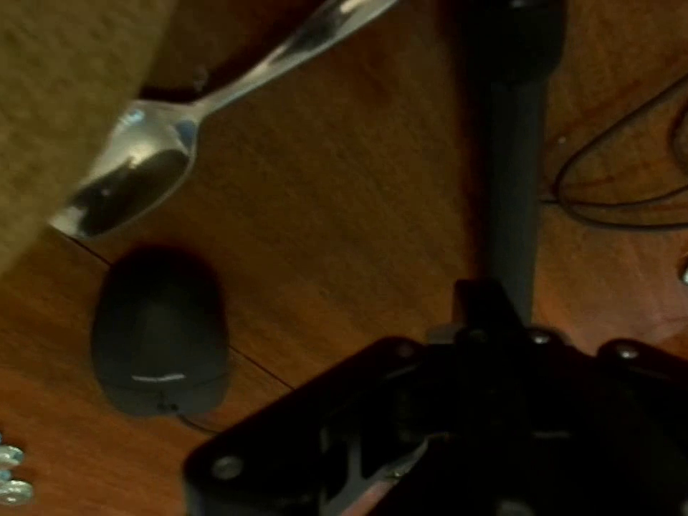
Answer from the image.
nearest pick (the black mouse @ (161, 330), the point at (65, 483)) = the black mouse @ (161, 330)
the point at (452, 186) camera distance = 0.240 m
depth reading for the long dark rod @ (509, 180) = 0.224 m
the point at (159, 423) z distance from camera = 0.321 m
